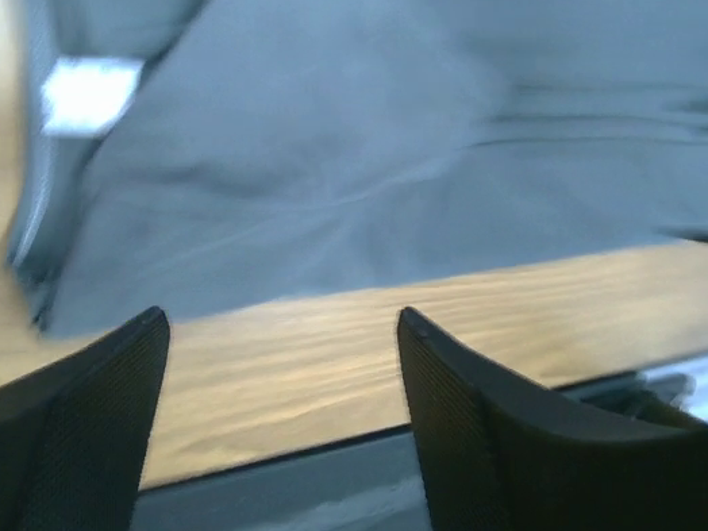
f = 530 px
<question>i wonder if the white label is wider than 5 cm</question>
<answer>no</answer>
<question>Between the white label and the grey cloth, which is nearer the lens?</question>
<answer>white label</answer>
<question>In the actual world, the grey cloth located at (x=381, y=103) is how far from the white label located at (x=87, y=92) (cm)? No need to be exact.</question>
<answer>15</answer>
